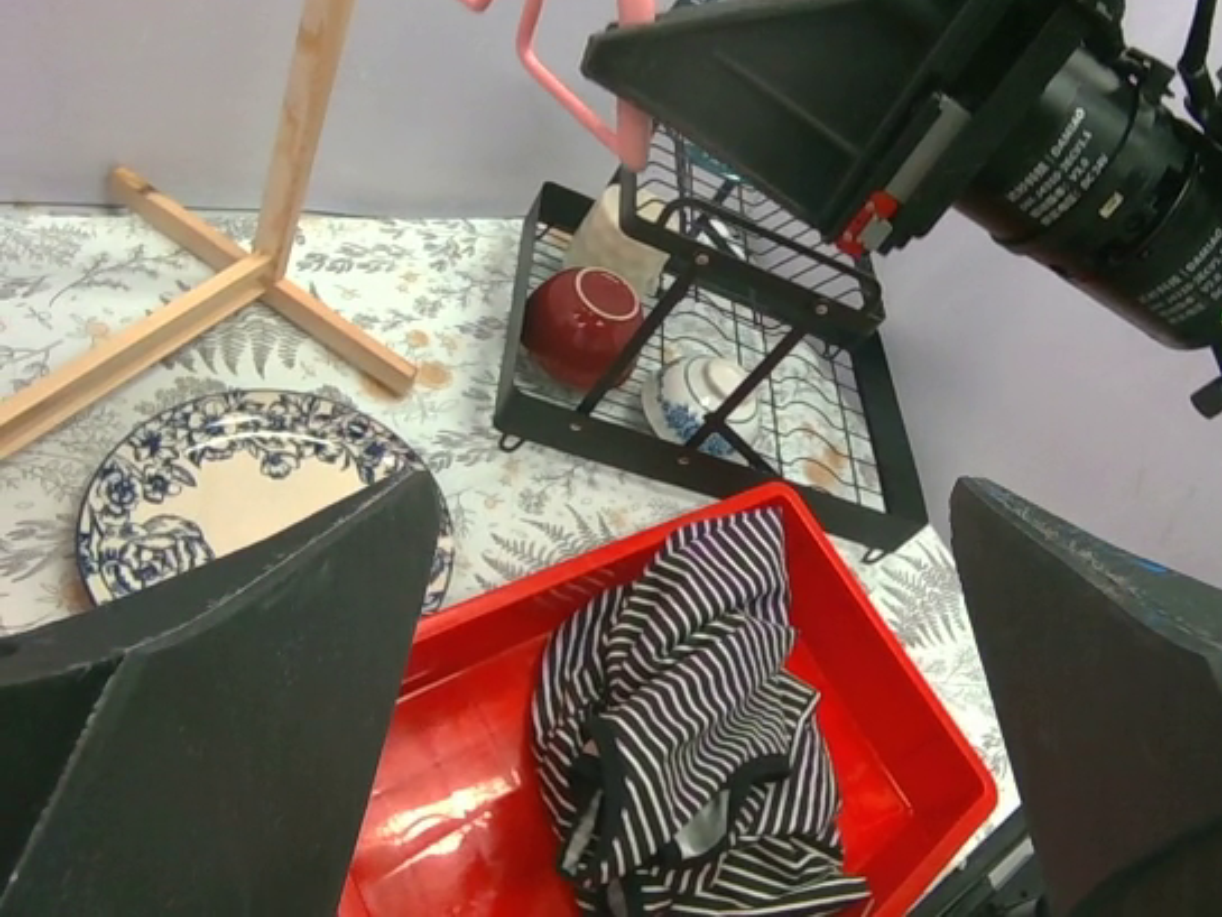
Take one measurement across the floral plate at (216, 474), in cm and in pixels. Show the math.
True size ≈ 18.6 cm
Opposite edges: (77, 532), (363, 413)
Size in pixels = √((363 − 77)² + (532 − 413)²) = 310 px
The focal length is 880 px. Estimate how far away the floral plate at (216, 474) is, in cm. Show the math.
Depth = focal length × true size / size in pixels = 880 × 18.6 / 310 = 52.8 cm
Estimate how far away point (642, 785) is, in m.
0.472
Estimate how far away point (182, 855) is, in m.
0.078
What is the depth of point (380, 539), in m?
0.125
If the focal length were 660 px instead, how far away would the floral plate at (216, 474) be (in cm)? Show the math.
Depth = focal length × true size / size in pixels = 660 × 18.6 / 310 = 39.6 cm
